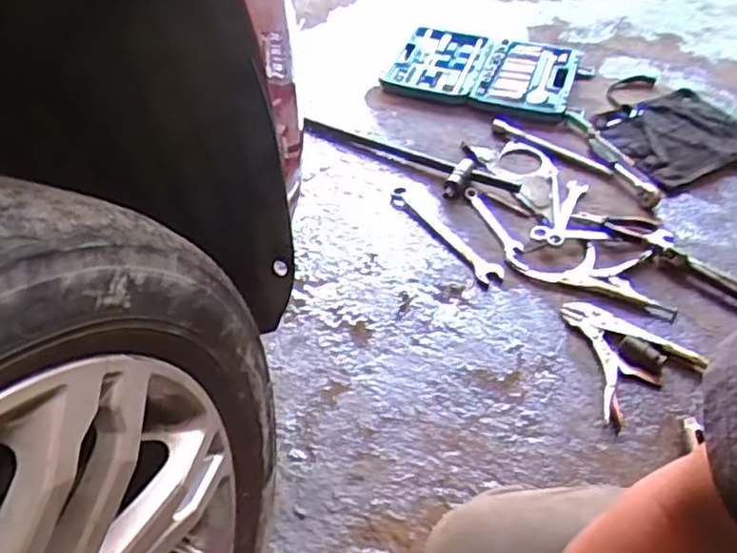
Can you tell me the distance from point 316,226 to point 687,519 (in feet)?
2.869

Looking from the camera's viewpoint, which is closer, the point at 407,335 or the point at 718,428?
the point at 718,428

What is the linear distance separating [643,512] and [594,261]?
736mm

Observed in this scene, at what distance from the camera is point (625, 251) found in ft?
3.531

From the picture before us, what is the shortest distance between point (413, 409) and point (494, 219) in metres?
0.392

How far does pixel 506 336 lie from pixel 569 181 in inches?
13.93

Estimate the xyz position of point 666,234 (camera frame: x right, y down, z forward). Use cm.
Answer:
(47.4, -6.7, 109.2)

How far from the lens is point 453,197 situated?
3.863ft

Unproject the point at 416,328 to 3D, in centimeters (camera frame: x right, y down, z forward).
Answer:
(7.0, 7.6, 100.4)

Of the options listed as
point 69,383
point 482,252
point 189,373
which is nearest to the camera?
point 69,383

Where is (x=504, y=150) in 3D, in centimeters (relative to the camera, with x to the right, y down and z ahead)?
(24.8, -23.1, 125.3)

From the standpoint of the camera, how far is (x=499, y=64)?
1.381 metres

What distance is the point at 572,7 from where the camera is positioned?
63.09 inches

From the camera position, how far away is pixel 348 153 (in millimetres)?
1280

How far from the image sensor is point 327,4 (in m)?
1.716

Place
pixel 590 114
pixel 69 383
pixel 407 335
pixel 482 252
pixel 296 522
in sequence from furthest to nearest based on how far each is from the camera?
1. pixel 590 114
2. pixel 482 252
3. pixel 407 335
4. pixel 296 522
5. pixel 69 383

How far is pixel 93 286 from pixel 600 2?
5.254 feet

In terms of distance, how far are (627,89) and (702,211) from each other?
35.4 cm

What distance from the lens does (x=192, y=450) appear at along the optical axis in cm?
44.0

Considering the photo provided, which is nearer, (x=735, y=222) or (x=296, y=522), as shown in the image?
(x=296, y=522)

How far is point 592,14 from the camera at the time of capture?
1.581 meters

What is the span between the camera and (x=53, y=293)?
281 mm

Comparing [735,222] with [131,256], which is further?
[735,222]
